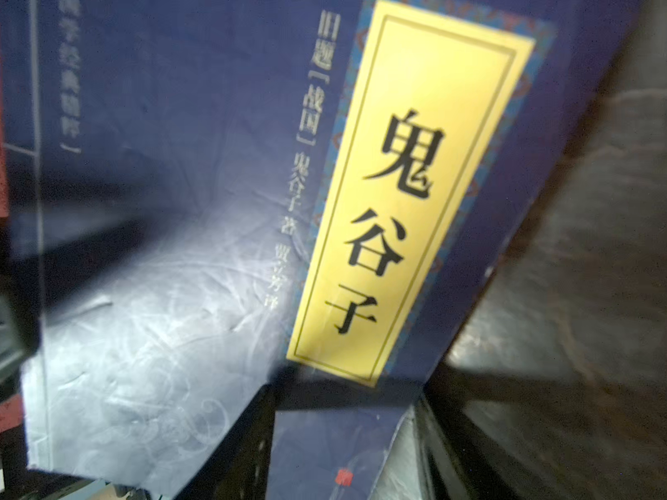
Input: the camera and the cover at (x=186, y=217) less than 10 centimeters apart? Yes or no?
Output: yes
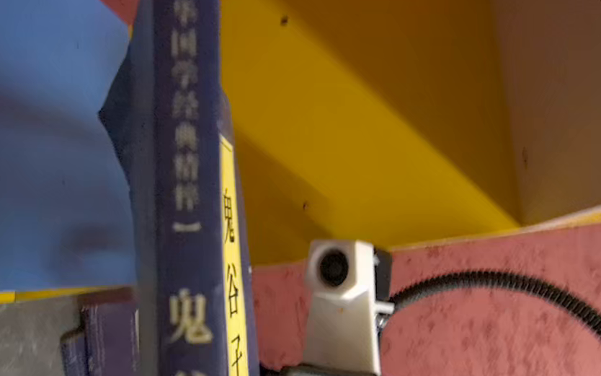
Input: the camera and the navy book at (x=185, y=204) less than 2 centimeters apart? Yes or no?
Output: no
